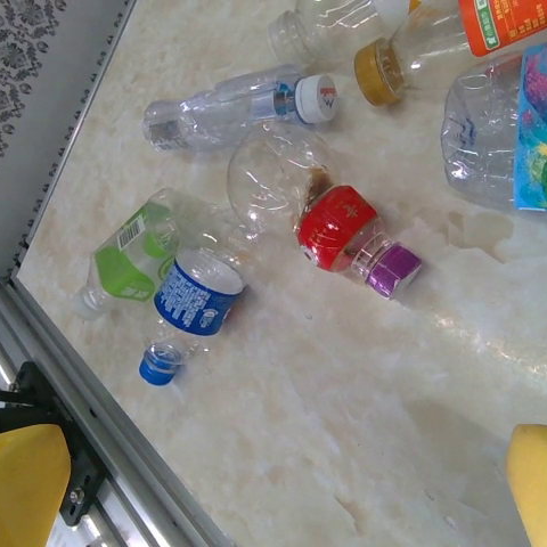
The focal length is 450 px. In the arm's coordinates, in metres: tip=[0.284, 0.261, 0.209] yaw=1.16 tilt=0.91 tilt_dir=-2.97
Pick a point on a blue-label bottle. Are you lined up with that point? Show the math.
Blue-label bottle: pixel (197, 299)
Spot straight below the gripper: (489, 417)
Error right in the picture ≈ -0.176 m
Error up in the picture ≈ 0.081 m
Picture right, in the arm's axes = (cos(yaw), sin(yaw)) = (cos(1.16), sin(1.16)) = (0.399, 0.917)
Picture up, in the arm's axes = (-sin(yaw), cos(yaw)) = (-0.917, 0.399)
Move = error right × picture right + error up × picture up = -0.176 × (0.399, 0.917) + 0.081 × (-0.917, 0.399) = (-0.145, -0.129) m
New position = tip + move = (0.284, 0.261) + (-0.145, -0.129) = (0.139, 0.132) m
Length of the move = √((-0.145)² + (-0.129)²) = 0.194 m
Lined up (within 0.02 m)? 0.194 ≥ 0.02, so no
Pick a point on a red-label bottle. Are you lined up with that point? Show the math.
Red-label bottle: pixel (336, 228)
Spot straight below the gripper: (489, 417)
Error right in the picture ≈ -0.063 m
Error up in the picture ≈ 0.110 m
Picture right, in the arm's axes = (cos(yaw), sin(yaw)) = (cos(1.16), sin(1.16)) = (0.399, 0.917)
Picture up, in the arm's axes = (-sin(yaw), cos(yaw)) = (-0.917, 0.399)
Move = error right × picture right + error up × picture up = -0.063 × (0.399, 0.917) + 0.110 × (-0.917, 0.399) = (-0.126, -0.014) m
New position = tip + move = (0.284, 0.261) + (-0.126, -0.014) = (0.158, 0.247) m
Length of the move = √((-0.126)² + (-0.014)²) = 0.127 m
Lined up (within 0.02 m)? 0.127 ≥ 0.02, so no
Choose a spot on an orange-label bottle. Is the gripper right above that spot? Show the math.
Orange-label bottle: pixel (513, 23)
Spot straight below the gripper: (489, 417)
Error right in the picture ≈ 0.047 m
Error up in the picture ≈ 0.200 m
Picture right, in the arm's axes = (cos(yaw), sin(yaw)) = (cos(1.16), sin(1.16)) = (0.399, 0.917)
Picture up, in the arm's axes = (-sin(yaw), cos(yaw)) = (-0.917, 0.399)
Move = error right × picture right + error up × picture up = 0.047 × (0.399, 0.917) + 0.200 × (-0.917, 0.399) = (-0.165, 0.123) m
New position = tip + move = (0.284, 0.261) + (-0.165, 0.123) = (0.119, 0.384) m
Length of the move = √((-0.165)² + 0.123²) = 0.206 m
Lined up (within 0.02 m)? 0.206 ≥ 0.02, so no
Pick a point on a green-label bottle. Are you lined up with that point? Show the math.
Green-label bottle: pixel (125, 251)
Spot straight below the gripper: (489, 417)
Error right in the picture ≈ -0.254 m
Error up in the picture ≈ 0.130 m
Picture right, in the arm's axes = (cos(yaw), sin(yaw)) = (cos(1.16), sin(1.16)) = (0.399, 0.917)
Picture up, in the arm's axes = (-sin(yaw), cos(yaw)) = (-0.917, 0.399)
Move = error right × picture right + error up × picture up = -0.254 × (0.399, 0.917) + 0.130 × (-0.917, 0.399) = (-0.221, -0.181) m
New position = tip + move = (0.284, 0.261) + (-0.221, -0.181) = (0.063, 0.080) m
Length of the move = √((-0.221)² + (-0.181)²) = 0.286 m
Lined up (within 0.02 m)? 0.286 ≥ 0.02, so no
